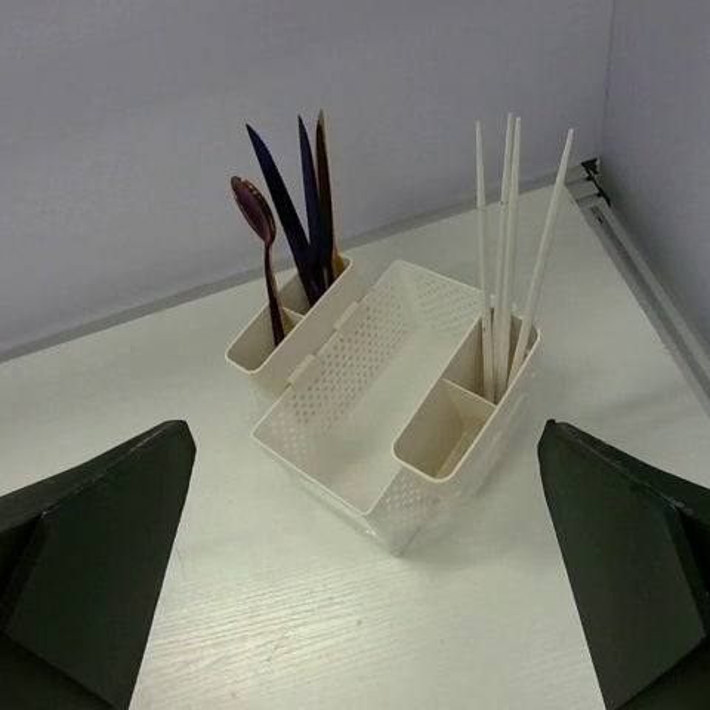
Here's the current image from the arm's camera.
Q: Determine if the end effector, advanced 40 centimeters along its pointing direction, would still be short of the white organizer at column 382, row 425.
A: No
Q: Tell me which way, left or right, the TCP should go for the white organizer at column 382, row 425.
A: Right
